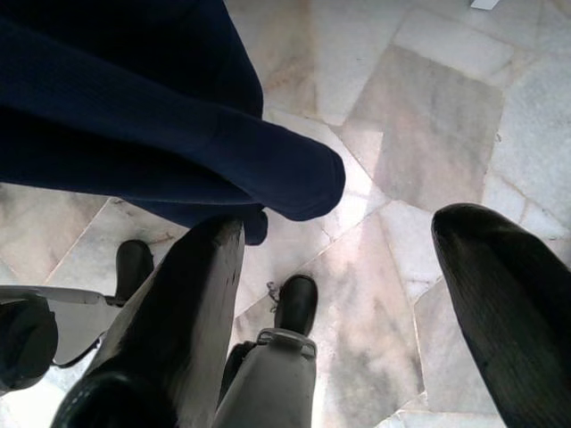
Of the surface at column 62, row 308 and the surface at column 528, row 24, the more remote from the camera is the surface at column 528, row 24.
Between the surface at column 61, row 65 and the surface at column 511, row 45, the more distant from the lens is the surface at column 511, row 45.
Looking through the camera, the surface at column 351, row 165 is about 26.0 in away.
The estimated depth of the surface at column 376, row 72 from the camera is 25.9 in.
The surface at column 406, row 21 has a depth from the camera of 25.8 in.
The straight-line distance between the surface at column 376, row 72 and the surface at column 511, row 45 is 9.6 in.
